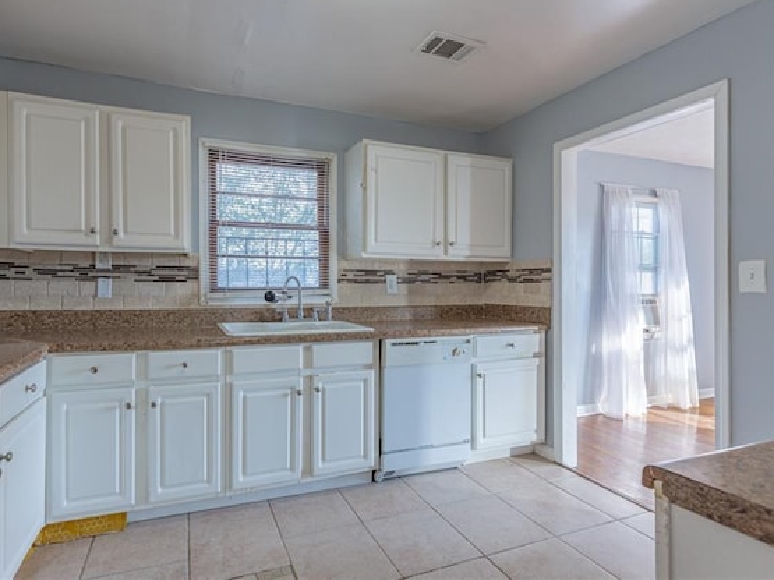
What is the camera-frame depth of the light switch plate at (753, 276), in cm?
179.8
